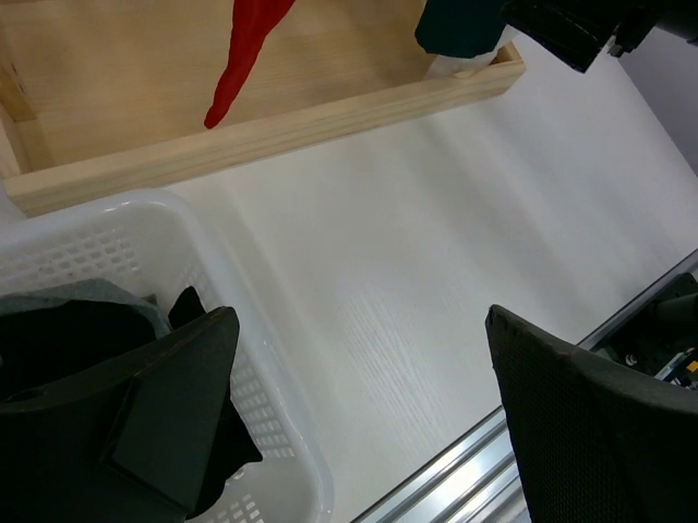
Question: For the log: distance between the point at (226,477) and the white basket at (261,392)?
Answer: Around 9.3 cm.

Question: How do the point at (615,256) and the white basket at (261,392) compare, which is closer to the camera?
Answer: The white basket at (261,392).

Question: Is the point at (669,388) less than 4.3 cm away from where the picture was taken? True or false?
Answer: False.

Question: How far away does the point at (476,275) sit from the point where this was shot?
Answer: Around 48.5 cm.

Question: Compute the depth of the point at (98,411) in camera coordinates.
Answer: Around 7.5 cm.

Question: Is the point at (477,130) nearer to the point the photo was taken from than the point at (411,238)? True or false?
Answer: False.

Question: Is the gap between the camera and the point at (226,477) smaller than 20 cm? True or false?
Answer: False.

